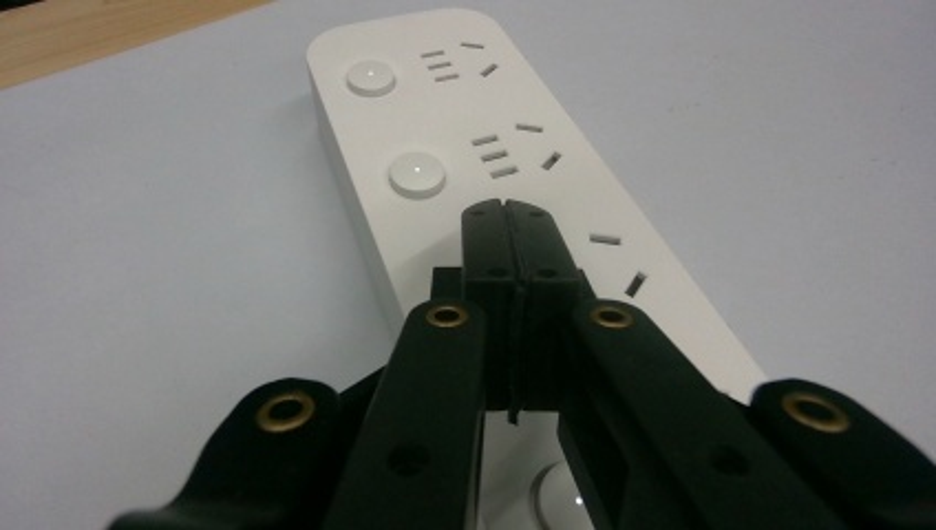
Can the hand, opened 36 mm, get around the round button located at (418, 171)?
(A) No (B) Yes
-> B
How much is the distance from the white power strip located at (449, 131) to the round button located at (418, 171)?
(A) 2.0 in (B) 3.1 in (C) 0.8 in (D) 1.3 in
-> C
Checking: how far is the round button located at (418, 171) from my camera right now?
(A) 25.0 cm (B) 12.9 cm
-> B
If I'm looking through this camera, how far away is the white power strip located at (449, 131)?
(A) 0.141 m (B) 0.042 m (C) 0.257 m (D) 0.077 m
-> A
